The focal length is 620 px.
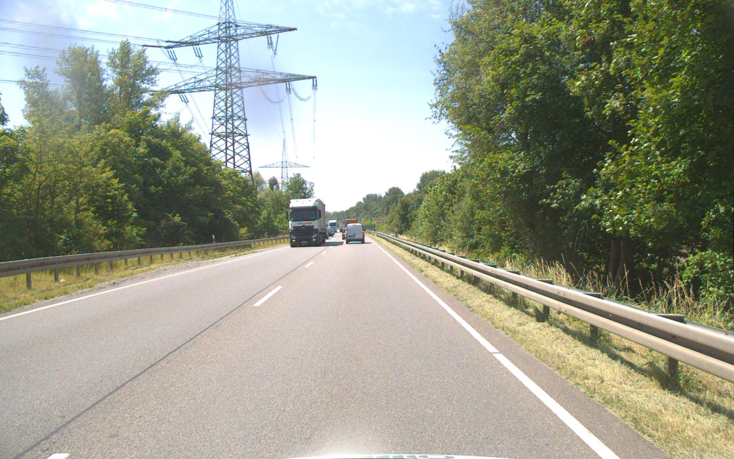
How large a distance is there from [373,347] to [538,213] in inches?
526

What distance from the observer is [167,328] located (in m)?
9.33

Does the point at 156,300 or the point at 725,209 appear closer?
the point at 725,209

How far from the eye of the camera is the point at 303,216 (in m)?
54.9

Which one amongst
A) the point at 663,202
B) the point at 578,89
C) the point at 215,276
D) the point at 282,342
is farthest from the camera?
the point at 215,276

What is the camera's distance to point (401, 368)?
6.78m

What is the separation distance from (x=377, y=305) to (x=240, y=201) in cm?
6308

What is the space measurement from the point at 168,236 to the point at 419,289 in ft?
115

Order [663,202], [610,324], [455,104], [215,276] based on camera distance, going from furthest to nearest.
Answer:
[455,104]
[215,276]
[663,202]
[610,324]

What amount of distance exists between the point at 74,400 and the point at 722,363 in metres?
5.34

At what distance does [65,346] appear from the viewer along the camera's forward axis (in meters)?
7.83

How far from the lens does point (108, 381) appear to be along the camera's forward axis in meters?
6.16

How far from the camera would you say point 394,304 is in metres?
12.4

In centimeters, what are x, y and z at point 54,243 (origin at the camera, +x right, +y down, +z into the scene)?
(-1378, 74, 2674)

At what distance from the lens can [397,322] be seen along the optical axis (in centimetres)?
996

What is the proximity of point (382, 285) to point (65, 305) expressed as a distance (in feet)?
25.1

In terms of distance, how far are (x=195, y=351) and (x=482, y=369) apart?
3487mm

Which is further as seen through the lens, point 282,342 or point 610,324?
point 282,342

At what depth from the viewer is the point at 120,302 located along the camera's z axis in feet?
41.1

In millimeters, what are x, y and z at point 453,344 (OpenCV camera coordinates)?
(1074, 1498, 8209)

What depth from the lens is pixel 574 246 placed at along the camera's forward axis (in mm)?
25210

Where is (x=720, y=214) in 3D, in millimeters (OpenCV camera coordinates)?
(6339, -198, 11270)

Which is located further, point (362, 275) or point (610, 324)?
point (362, 275)
